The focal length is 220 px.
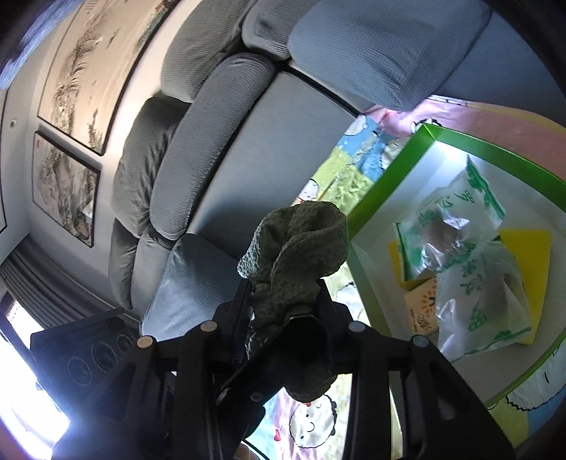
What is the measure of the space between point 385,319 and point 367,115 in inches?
20.44

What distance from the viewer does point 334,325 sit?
0.08m

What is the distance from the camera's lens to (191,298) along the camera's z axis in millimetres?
606

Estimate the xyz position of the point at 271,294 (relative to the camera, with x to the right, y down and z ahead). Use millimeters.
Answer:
(-5, 30, 98)

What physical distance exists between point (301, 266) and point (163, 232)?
77.5 centimetres

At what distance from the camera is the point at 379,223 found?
28.3cm

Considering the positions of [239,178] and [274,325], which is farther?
[239,178]

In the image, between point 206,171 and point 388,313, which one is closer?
point 388,313

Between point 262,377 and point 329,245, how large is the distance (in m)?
0.07

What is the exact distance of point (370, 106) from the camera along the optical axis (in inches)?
19.69

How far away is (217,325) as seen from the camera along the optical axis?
0.08 m

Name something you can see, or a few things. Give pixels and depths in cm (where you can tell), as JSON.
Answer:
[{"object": "yellow card", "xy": [526, 248]}, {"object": "orange packet", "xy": [420, 308], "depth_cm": 16.6}, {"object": "box", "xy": [385, 183], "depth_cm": 25.6}]

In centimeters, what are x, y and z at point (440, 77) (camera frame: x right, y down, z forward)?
(32.3, -31.6, 27.2)

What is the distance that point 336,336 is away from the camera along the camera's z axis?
0.07 metres

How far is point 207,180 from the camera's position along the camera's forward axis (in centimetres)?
67.1

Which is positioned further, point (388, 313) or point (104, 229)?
point (104, 229)

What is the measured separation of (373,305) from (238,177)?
566 millimetres

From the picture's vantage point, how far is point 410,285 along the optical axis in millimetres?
194
